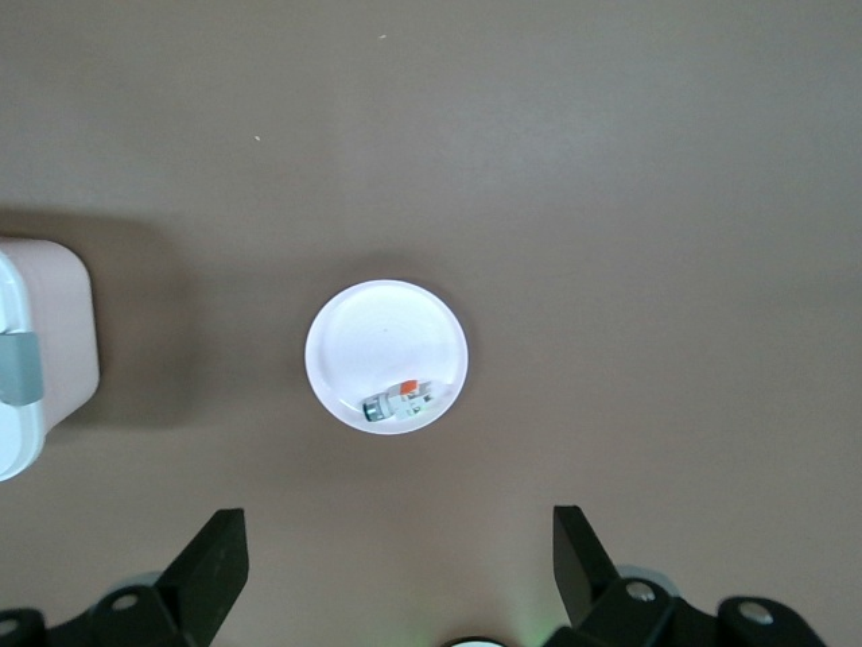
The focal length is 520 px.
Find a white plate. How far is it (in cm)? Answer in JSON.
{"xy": [384, 333], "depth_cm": 60.1}
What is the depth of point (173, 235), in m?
0.579
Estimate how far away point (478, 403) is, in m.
0.626
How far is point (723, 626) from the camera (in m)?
0.095
